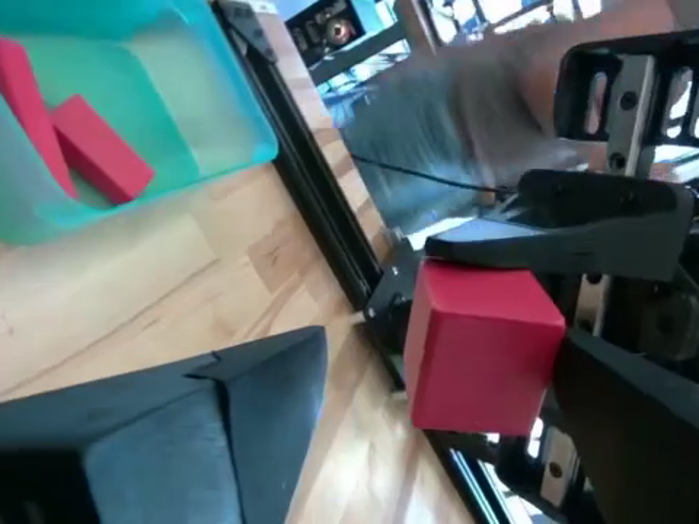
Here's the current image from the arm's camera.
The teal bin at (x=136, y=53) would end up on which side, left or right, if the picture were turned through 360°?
left
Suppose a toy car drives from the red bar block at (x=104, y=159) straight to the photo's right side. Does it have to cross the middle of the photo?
yes
